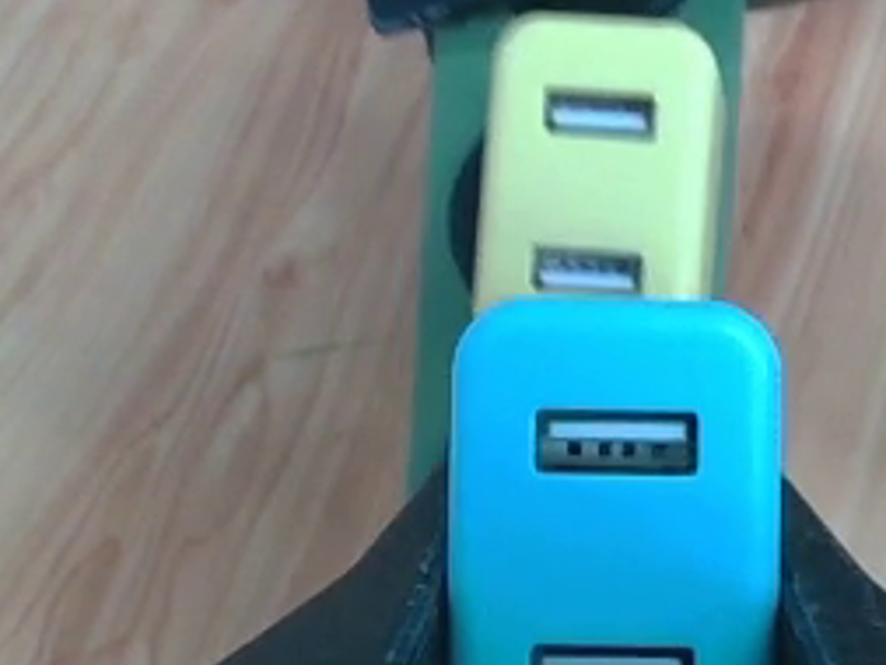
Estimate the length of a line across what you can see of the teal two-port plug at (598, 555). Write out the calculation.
Actual span ~ 2.5 cm
Edges: (451, 553), (780, 559)
Span in the image = sqrt((780 - 451)**2 + (559 - 553)**2) = 329 px
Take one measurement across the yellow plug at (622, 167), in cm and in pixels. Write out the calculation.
Actual span ~ 2.6 cm
Edges: (486, 160), (720, 173)
Span in the image = sqrt((720 - 486)**2 + (173 - 160)**2) = 234 px
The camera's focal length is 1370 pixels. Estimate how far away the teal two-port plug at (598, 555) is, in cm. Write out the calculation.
Distance = focal length * actual span / span in the image = 1370 * 2.5 / 329 = 10.4 cm
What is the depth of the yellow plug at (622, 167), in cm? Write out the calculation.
Distance = focal length * actual span / span in the image = 1370 * 2.6 / 234 = 15.2 cm
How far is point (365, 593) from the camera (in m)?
0.109
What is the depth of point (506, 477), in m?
0.103
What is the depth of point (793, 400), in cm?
36.4
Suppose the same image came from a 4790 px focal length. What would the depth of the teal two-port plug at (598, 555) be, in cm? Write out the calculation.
Distance = focal length * actual span / span in the image = 4790 * 2.5 / 329 = 36.4 cm
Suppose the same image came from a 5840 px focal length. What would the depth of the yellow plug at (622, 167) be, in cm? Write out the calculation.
Distance = focal length * actual span / span in the image = 5840 * 2.6 / 234 = 64.9 cm
